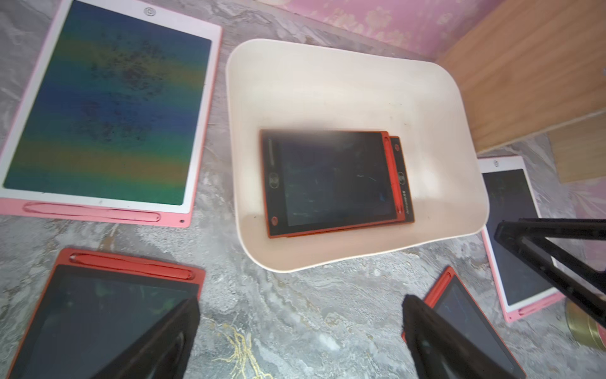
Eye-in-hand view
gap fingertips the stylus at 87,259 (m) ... 0.262
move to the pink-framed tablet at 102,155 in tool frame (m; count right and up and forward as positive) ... [-0.231, 0.006, 0.173]
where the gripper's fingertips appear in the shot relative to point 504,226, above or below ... below
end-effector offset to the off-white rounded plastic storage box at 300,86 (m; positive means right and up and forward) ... [-0.001, 0.069, 0.299]
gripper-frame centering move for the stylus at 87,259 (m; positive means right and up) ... [-0.227, -0.079]
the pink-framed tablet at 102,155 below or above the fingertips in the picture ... above
